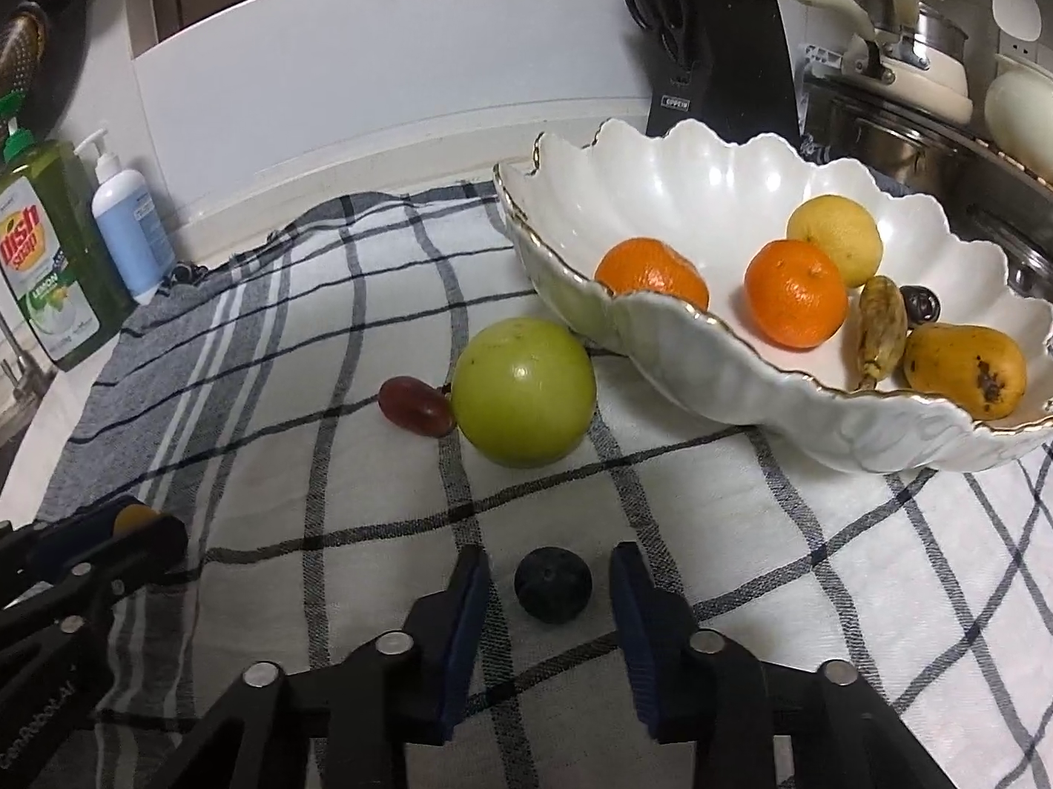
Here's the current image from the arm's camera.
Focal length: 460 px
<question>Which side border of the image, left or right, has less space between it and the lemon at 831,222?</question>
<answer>right</answer>
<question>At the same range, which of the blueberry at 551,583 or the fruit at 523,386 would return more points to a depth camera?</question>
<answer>the fruit</answer>
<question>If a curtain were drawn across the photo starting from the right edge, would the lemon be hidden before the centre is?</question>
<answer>yes</answer>
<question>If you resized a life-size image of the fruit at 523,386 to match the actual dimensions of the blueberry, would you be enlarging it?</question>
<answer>no</answer>
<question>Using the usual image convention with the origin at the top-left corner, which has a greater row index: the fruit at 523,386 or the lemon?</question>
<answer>the fruit</answer>
